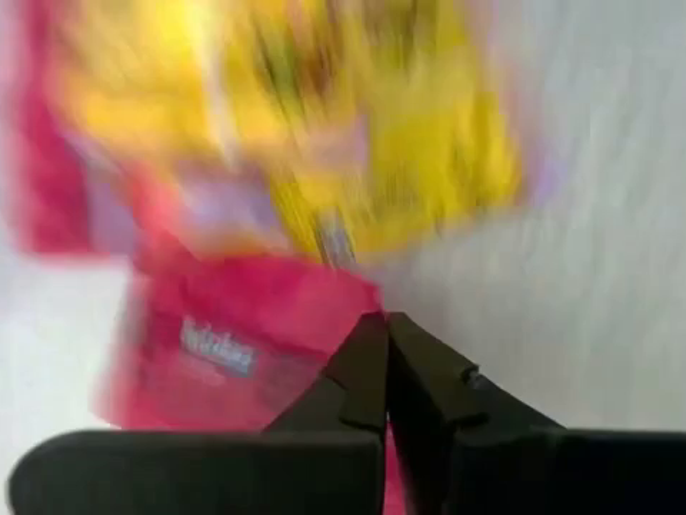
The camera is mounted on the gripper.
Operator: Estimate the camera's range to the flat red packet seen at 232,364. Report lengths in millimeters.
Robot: It's 142 millimetres away.
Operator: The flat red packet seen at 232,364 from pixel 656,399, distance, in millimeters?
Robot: Estimated: 131 millimetres.
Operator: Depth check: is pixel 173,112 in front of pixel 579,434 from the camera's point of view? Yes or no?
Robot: No
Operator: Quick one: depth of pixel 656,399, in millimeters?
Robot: 141 millimetres from the camera.
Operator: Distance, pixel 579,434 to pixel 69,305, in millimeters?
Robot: About 159 millimetres.
